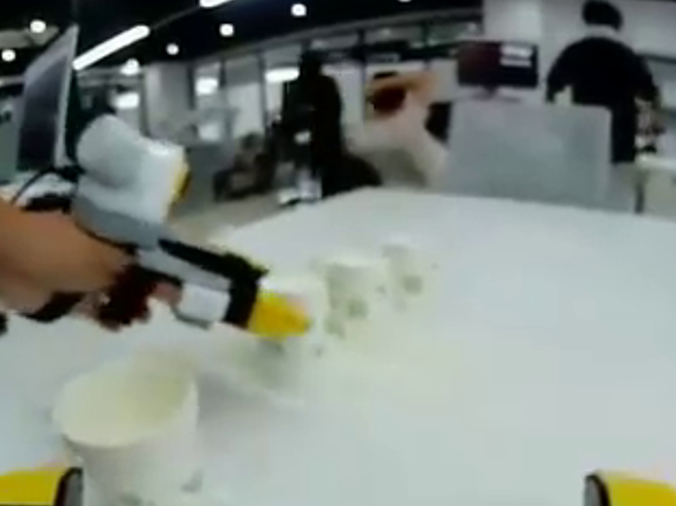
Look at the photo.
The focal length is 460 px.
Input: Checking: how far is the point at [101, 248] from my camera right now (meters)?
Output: Its depth is about 0.268 meters.
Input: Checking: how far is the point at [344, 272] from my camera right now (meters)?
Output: Its depth is about 0.388 meters.
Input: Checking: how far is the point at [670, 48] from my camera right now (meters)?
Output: Its depth is about 3.577 meters.
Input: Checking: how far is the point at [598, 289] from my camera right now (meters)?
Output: Its depth is about 0.520 meters.
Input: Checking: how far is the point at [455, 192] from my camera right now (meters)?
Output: Its depth is about 1.214 meters.
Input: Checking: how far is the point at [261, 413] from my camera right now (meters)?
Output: Its depth is about 0.324 meters.
